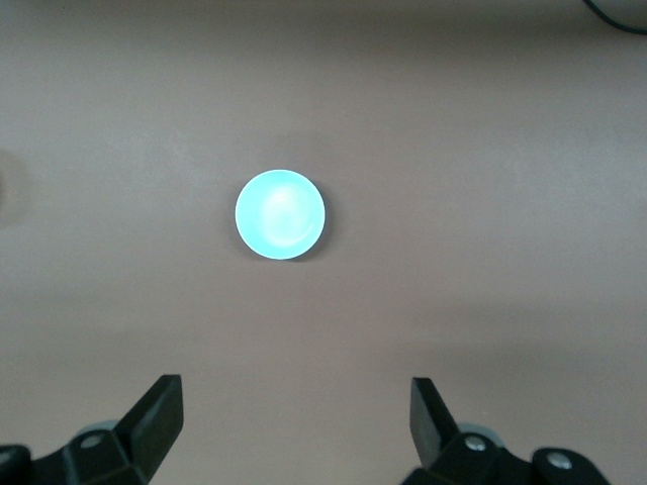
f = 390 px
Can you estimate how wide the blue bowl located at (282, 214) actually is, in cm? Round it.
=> 12 centimetres
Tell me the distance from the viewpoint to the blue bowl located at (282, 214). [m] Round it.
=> 0.56 metres
